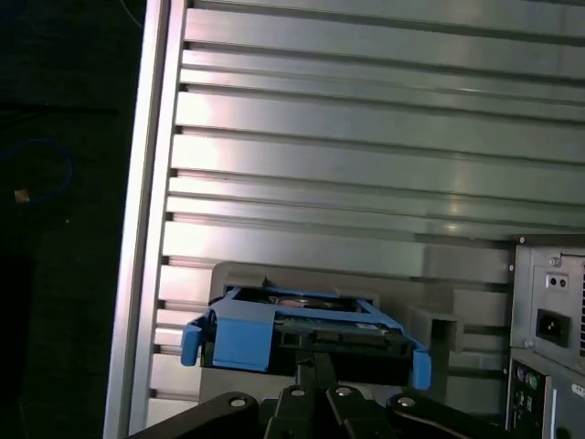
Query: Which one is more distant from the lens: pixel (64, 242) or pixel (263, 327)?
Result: Pixel (64, 242)
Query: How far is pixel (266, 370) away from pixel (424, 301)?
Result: 20.5 cm
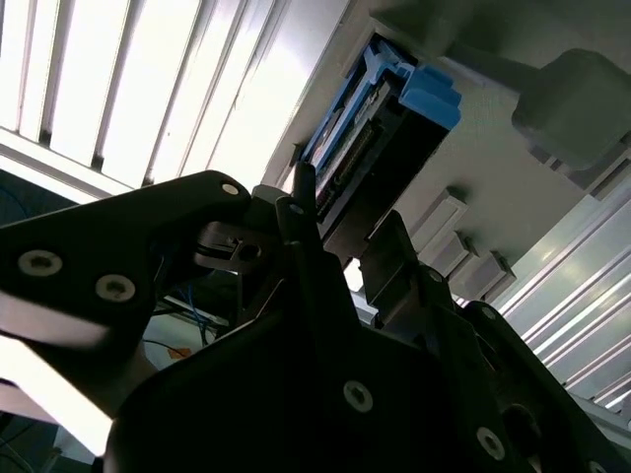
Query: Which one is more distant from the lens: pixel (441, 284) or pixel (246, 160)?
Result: Pixel (246, 160)
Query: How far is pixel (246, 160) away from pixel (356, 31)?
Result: 11.5 cm
